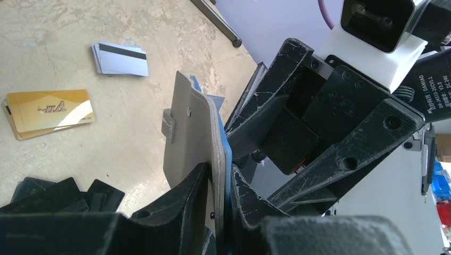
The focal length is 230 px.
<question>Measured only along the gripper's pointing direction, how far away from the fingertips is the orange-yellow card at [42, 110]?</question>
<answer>Approx. 150 mm.</answer>
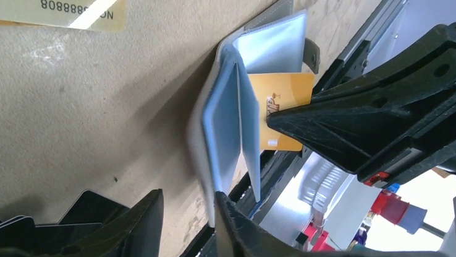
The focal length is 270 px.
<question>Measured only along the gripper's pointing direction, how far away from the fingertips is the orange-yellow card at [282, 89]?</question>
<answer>Approx. 84 mm.</answer>
